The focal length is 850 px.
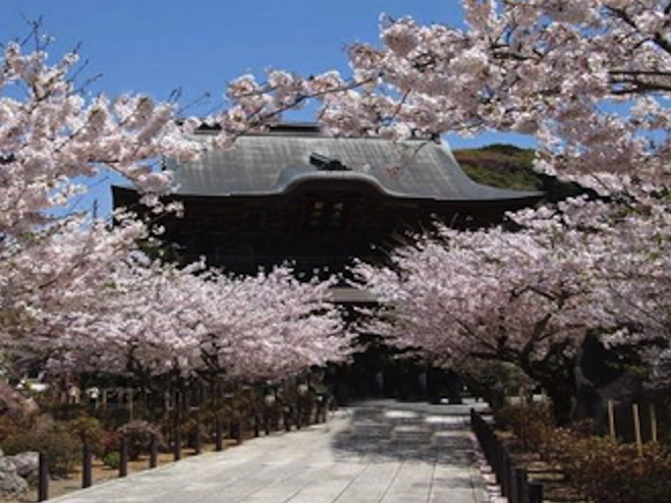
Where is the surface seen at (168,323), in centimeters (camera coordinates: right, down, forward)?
(-421, 181, 2136)

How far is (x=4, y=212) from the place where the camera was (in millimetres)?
7885

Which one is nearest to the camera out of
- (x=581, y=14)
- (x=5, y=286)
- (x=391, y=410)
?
(x=581, y=14)

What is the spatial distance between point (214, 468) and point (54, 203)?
9.55 meters

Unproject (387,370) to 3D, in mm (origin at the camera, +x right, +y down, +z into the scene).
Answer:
(2568, 5863, 41726)

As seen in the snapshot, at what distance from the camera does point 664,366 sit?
11925 millimetres

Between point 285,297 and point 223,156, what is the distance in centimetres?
1592

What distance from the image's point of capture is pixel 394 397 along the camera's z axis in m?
42.0

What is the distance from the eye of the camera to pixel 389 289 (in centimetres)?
2188

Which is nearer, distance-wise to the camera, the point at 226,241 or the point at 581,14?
the point at 581,14

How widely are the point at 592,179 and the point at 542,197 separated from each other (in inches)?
1240

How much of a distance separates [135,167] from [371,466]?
1029 centimetres

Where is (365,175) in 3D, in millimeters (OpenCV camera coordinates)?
(1330, -3413, 38028)

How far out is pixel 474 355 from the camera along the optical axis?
19398 mm

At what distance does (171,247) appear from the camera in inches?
1435

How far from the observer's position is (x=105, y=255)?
10317mm

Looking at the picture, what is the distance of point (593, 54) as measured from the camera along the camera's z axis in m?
5.69

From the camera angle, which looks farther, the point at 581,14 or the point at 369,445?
the point at 369,445

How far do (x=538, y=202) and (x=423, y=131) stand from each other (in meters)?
36.4

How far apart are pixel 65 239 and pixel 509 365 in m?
18.0

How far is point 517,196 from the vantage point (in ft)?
132

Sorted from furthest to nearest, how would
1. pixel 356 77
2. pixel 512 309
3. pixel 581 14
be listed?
pixel 512 309 → pixel 356 77 → pixel 581 14
